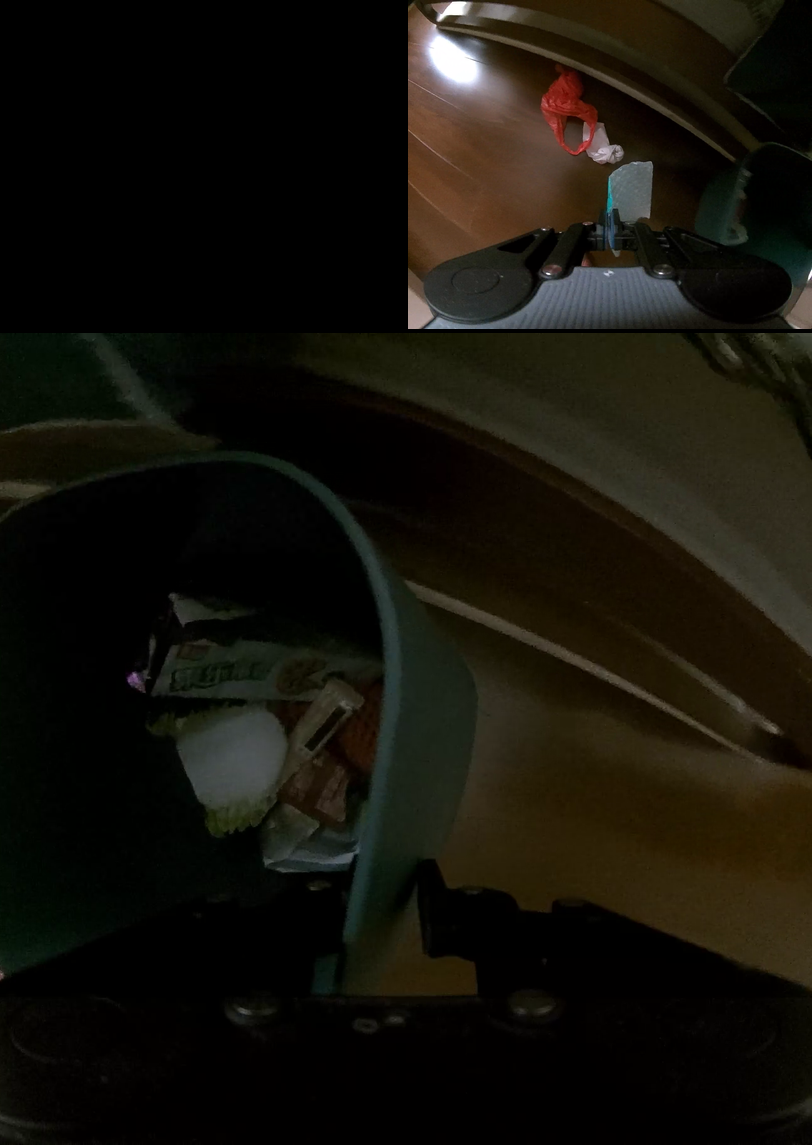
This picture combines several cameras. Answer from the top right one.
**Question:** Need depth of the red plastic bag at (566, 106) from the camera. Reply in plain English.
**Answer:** I'd say 420 mm.

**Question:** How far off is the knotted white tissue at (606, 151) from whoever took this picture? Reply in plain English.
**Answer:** About 440 mm from the camera.

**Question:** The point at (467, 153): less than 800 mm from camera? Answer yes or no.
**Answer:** yes

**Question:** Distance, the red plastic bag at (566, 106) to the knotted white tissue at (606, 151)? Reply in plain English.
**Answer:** The distance is about 143 mm.

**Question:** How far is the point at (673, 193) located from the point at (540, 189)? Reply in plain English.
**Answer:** That's roughly 325 mm.

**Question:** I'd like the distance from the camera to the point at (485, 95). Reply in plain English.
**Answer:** 425 mm from the camera.

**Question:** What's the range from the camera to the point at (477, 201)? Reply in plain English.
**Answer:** Close to 414 mm.

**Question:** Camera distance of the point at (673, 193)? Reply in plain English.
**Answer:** Close to 456 mm.

